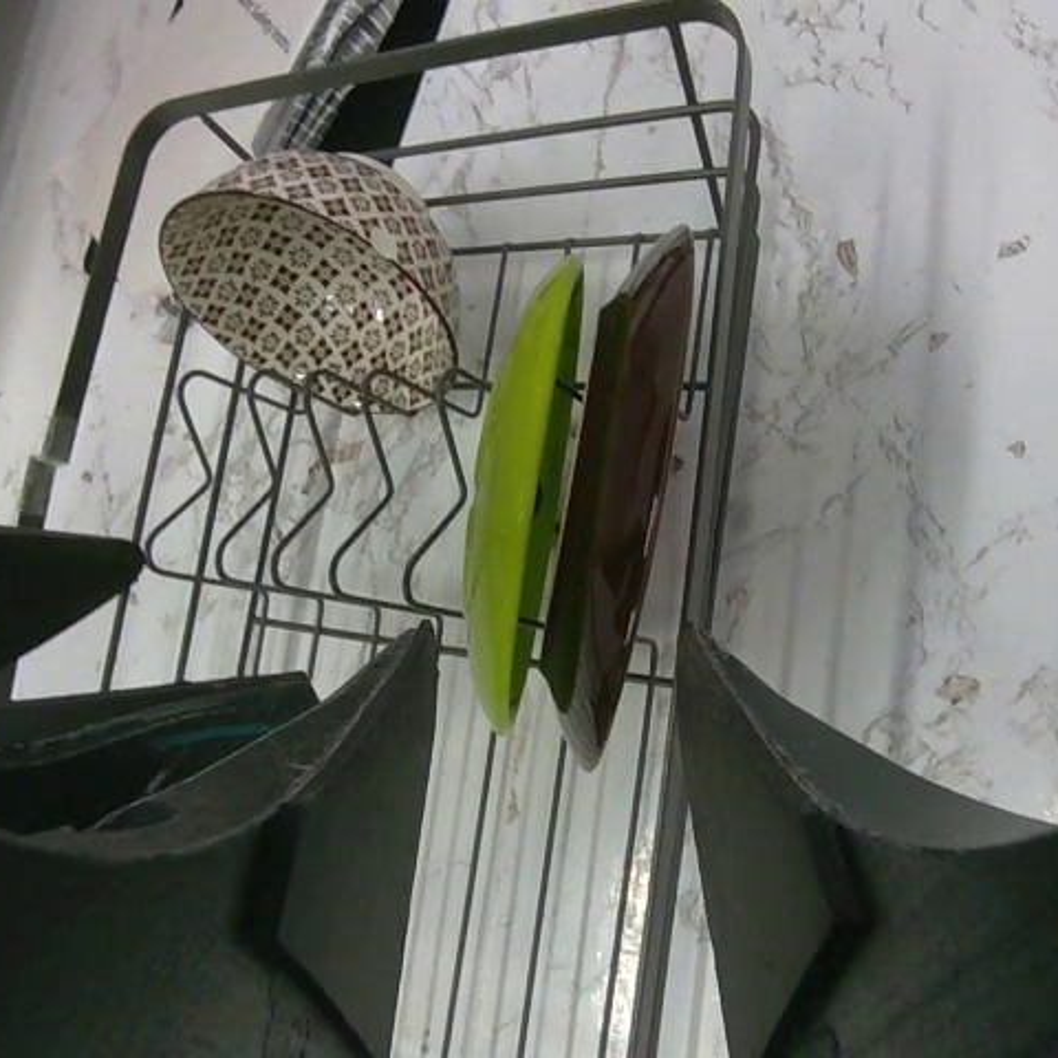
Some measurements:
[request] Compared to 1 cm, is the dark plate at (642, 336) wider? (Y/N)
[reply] Y
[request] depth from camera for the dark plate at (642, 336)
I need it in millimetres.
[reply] About 203 mm.
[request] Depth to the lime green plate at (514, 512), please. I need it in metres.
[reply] I'd say 0.206 m.
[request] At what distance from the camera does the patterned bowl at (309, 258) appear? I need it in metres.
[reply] It's roughly 0.364 m from the lens.
